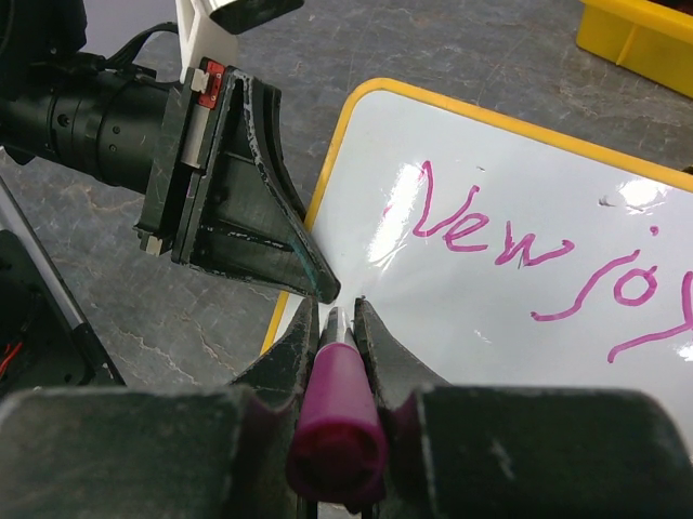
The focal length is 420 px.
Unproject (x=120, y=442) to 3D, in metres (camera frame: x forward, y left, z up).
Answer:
(0.035, 0.019, -0.015)

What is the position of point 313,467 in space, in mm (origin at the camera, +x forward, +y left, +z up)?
(67, 5, -33)

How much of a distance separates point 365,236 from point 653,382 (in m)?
0.140

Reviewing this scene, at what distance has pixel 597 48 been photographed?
37.5cm

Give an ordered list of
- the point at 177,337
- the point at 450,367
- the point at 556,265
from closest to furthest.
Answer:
the point at 556,265 < the point at 450,367 < the point at 177,337

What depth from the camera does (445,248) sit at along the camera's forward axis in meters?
0.202

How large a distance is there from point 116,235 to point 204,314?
130 mm

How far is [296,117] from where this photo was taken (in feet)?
1.368

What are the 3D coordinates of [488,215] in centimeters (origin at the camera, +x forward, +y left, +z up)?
(19.1, -6.5, 2.0)

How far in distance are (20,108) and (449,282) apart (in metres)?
0.222

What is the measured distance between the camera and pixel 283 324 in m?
0.251

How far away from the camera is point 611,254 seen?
17.0cm

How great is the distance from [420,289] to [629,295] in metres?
0.087

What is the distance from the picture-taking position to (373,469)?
6.6cm

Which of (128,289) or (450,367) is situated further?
(128,289)

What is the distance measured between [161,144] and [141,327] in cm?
20.1

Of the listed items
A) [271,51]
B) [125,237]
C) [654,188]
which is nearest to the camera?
[654,188]

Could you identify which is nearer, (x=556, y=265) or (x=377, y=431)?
(x=377, y=431)

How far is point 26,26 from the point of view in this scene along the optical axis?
17.3cm

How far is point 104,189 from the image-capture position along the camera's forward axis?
0.416 metres

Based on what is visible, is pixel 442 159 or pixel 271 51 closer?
pixel 442 159

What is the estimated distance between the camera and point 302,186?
0.377 m

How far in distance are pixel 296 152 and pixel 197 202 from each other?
0.674ft
